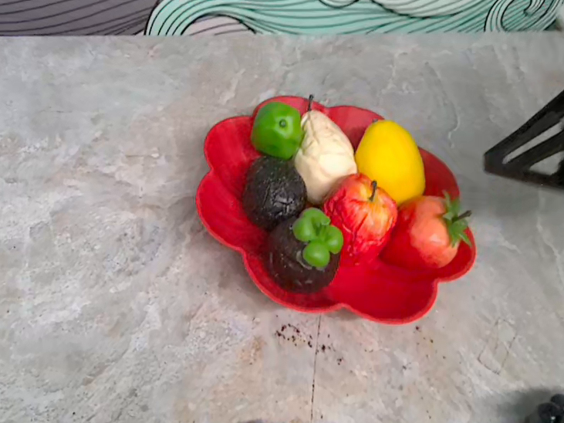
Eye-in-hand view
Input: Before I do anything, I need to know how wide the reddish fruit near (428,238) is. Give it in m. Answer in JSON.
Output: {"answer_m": 0.057}
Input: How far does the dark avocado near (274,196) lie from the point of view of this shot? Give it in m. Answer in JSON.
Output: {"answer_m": 0.457}
